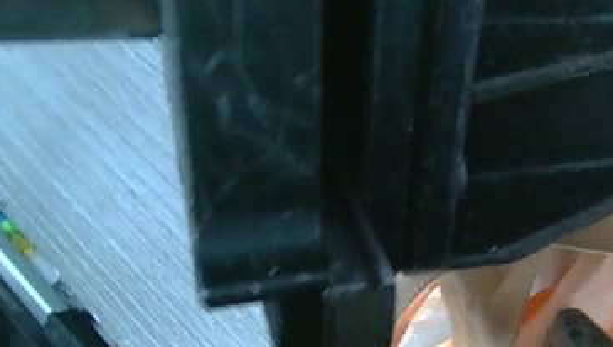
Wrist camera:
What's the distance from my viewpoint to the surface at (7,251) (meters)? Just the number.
0.385
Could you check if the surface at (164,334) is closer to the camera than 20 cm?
no
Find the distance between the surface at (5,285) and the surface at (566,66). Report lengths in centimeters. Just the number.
35.2
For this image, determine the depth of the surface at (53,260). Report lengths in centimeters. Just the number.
36.6
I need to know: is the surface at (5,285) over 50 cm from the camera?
no
